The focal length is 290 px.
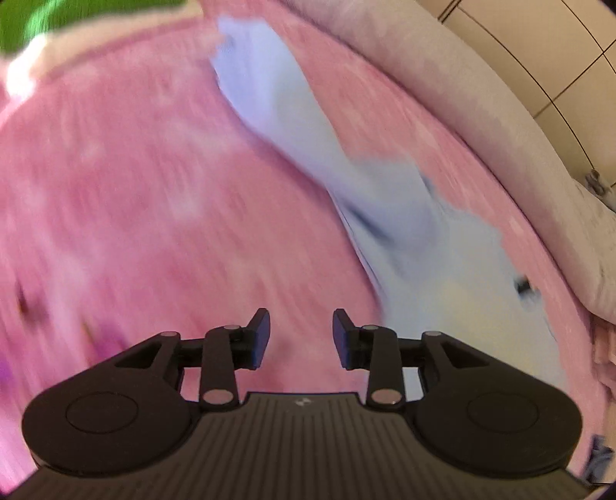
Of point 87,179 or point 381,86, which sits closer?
point 87,179

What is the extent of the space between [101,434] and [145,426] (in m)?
0.011

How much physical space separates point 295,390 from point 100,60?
37.7 centimetres

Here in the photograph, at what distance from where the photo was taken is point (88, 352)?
0.127 metres

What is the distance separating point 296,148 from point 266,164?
1.38 inches

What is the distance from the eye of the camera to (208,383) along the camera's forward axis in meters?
0.068

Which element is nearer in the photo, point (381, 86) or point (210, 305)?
point (210, 305)

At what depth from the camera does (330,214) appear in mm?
252

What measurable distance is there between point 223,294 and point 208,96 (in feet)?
0.669

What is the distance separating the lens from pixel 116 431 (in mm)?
44

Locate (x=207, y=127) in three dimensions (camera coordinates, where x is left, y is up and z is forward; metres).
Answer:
(0.084, 0.115, 0.235)

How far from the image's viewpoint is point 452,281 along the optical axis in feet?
0.962

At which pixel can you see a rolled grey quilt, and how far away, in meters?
(481,127), 0.428 meters

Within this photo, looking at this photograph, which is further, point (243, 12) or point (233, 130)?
point (243, 12)

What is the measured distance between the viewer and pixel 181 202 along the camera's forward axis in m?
0.195

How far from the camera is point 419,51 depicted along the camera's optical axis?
407 millimetres

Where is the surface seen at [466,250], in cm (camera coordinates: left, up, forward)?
(-21.1, 0.5, 32.7)

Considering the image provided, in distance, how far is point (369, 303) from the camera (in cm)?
23.1
